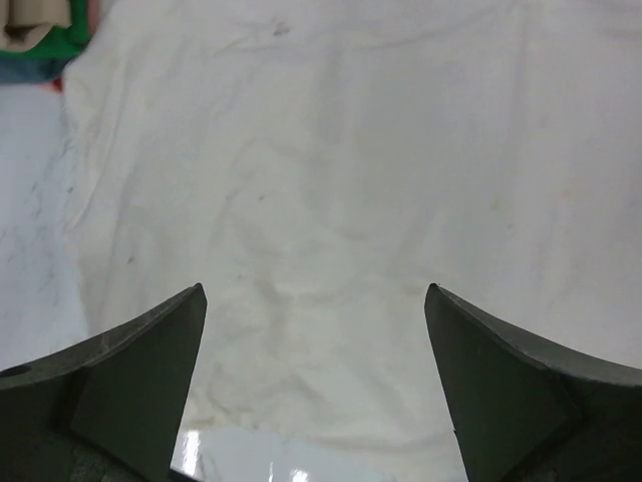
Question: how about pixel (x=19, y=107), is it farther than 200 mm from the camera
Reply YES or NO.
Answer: YES.

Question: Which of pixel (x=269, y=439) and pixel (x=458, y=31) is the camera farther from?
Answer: Pixel (x=269, y=439).

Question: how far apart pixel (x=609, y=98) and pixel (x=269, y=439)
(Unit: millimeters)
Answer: About 404 mm.

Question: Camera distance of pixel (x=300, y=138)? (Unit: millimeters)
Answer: About 357 mm.

